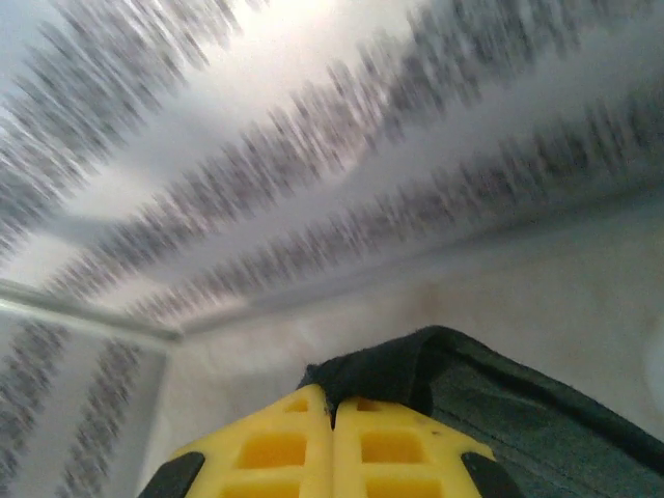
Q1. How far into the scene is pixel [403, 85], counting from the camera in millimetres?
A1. The z-distance from the camera to pixel [403, 85] is 271 mm.

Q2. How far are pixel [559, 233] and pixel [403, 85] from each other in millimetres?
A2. The real-world distance between pixel [559, 233] and pixel [403, 85] is approximately 208 mm.

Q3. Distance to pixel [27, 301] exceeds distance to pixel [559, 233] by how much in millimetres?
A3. The additional distance from the camera to pixel [27, 301], beyond pixel [559, 233], is 287 mm.

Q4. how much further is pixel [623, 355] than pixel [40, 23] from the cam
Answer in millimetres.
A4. Relative to pixel [40, 23], pixel [623, 355] is further back by 52 mm.

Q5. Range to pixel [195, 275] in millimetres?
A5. The z-distance from the camera to pixel [195, 275] is 570 mm.

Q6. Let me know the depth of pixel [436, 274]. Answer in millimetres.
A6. Along the camera's viewing axis, pixel [436, 274] is 441 mm out.

